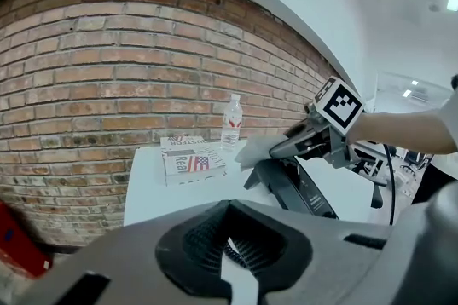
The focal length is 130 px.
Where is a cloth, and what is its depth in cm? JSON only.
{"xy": [256, 150], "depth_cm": 27.7}
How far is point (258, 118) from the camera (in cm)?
70.4
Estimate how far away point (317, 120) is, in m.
0.200
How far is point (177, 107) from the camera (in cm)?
47.8
